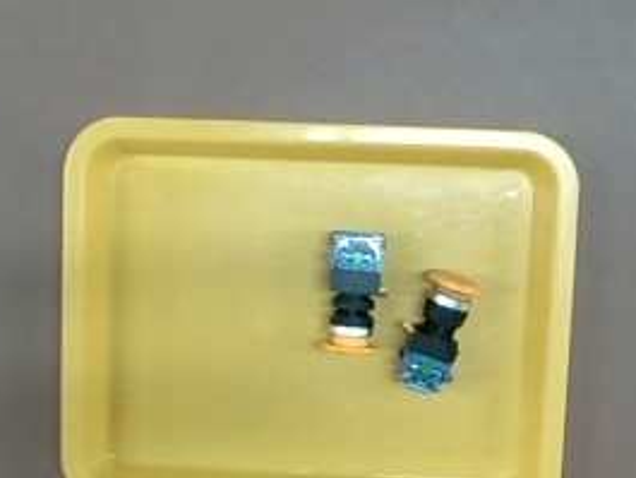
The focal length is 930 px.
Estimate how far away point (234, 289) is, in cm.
63.6
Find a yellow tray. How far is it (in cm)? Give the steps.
Position in the image: (207, 407)
Edge pixels: (63, 311), (567, 335)
Span in the image = √((567 − 63)² + (335 − 311)²) = 505 px
True span ≈ 33.1 cm
Depth = focal length × true span ÷ span in the image = 930 × 33.1 ÷ 505 = 61.0 cm
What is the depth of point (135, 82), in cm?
62.6
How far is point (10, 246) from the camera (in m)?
0.64
